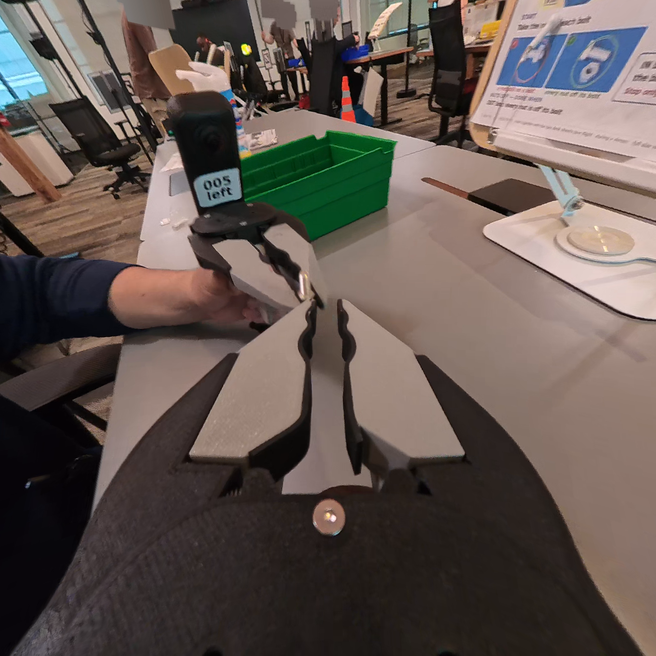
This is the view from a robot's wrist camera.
<question>Which of the white stand near x=568, y=255 and the bolt near x=303, y=284 is at the greater distance from the camera?</question>
<answer>white stand</answer>
<question>Of the instruction sheet near x=568, y=71 and the point at x=353, y=384, which one is farther from the camera?</question>
<answer>instruction sheet near x=568, y=71</answer>
<question>what is distance of the point at x=38, y=592 to the camera
(in cm) Digits only.</question>
<answer>22.3</answer>
